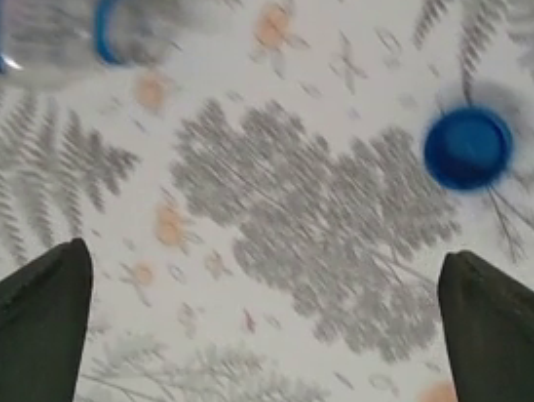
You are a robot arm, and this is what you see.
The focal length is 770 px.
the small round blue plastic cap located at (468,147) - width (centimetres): 3.1
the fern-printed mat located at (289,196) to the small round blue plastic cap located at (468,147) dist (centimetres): 7.4
